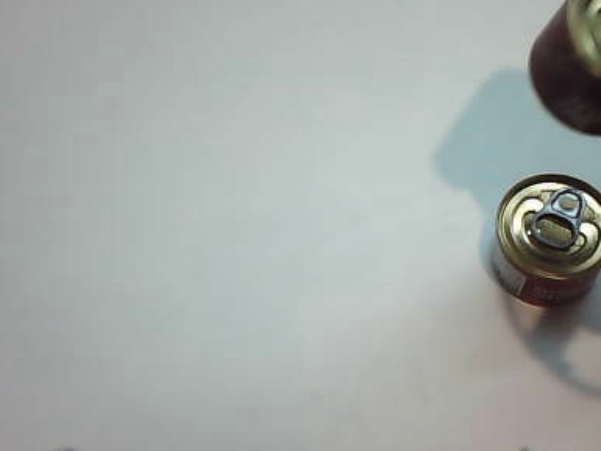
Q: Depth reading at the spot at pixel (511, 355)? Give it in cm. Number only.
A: 32.9
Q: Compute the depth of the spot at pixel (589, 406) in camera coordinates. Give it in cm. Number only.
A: 31.4
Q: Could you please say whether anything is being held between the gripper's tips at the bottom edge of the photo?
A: No, nothing can be seen between the small dark tips at the bottom edge.
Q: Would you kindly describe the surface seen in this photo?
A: It is a plain, smooth, whitish surface with some shadows on the right side.
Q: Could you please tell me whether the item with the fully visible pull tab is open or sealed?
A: It appears to be sealed, with its pull tab still lying flat on the lid.
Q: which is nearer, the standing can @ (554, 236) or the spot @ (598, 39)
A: spot @ (598, 39)
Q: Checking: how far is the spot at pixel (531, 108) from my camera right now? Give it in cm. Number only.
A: 39.0
